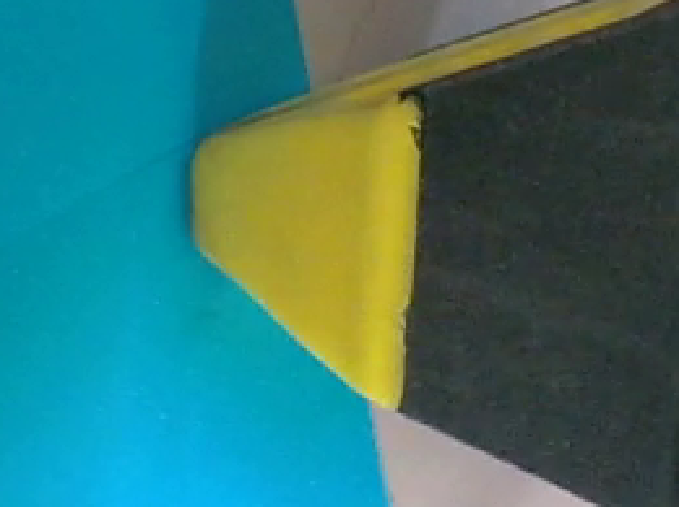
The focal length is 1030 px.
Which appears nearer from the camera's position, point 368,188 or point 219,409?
point 368,188

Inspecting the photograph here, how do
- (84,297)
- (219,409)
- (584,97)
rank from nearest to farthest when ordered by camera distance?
(584,97) → (84,297) → (219,409)

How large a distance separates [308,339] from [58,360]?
0.032 m

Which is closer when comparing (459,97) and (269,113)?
(459,97)

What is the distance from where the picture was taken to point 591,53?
100 millimetres

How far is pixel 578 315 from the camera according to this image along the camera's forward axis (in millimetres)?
107

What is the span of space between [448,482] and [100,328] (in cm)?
9.0

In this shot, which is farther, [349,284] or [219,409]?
[219,409]

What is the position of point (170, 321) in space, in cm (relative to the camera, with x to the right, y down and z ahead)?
(-2.3, 0.9, 13.7)

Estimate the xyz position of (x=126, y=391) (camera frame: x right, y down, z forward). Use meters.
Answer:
(-0.028, 0.018, 0.133)

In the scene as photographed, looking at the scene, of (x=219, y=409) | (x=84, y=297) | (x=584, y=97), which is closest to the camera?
(x=584, y=97)

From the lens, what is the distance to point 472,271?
0.354 ft

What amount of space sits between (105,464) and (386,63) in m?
0.075

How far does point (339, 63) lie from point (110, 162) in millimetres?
44

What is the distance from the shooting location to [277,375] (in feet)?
0.506

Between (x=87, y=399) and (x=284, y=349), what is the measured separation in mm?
36

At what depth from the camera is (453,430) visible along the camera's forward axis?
0.113 m

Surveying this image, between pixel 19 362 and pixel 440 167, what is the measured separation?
0.055 meters

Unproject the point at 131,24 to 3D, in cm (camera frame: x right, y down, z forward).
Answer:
(-2.6, -2.8, 12.5)

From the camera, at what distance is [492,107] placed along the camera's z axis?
10.3 cm

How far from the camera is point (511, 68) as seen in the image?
102mm

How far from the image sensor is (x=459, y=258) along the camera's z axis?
0.353 ft

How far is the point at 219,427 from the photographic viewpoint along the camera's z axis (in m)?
0.147
